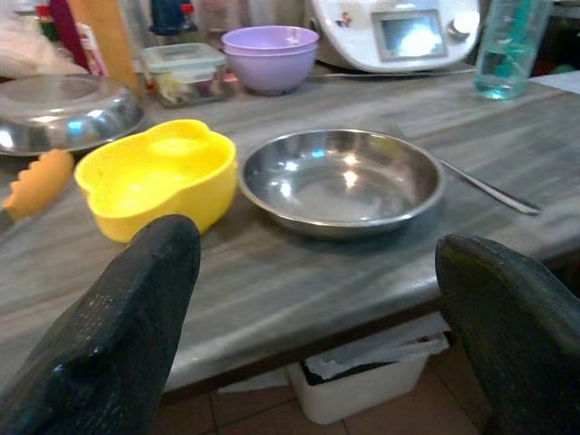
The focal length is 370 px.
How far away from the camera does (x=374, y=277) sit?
9.31 inches

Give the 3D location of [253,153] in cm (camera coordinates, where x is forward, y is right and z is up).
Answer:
(31.2, -3.4, 5.2)

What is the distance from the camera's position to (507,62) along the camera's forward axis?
1.593 ft

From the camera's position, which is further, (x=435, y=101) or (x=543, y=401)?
(x=435, y=101)

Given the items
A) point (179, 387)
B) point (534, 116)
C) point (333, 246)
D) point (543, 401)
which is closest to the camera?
point (543, 401)

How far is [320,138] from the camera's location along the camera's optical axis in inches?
13.52

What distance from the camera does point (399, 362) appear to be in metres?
0.756

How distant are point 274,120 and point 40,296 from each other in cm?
32.0

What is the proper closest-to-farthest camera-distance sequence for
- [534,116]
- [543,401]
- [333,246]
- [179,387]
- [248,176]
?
1. [543,401]
2. [179,387]
3. [333,246]
4. [248,176]
5. [534,116]

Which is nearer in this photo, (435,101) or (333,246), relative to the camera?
(333,246)

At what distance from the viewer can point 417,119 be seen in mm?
456

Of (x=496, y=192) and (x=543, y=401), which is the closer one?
(x=543, y=401)

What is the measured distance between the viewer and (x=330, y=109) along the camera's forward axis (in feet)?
1.610

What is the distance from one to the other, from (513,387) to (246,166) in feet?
0.834

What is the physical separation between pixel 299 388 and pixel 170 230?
0.783m

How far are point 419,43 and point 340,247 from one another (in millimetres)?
480

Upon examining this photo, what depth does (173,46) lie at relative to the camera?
0.566 metres

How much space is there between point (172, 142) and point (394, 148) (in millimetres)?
191

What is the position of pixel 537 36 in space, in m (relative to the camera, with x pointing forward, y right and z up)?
(0.469, 0.312, 0.228)

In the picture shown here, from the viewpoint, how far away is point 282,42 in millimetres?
598

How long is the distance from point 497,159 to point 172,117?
389 mm

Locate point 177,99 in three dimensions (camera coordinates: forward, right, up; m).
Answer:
(0.505, -0.161, 0.159)

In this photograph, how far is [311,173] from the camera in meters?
0.325
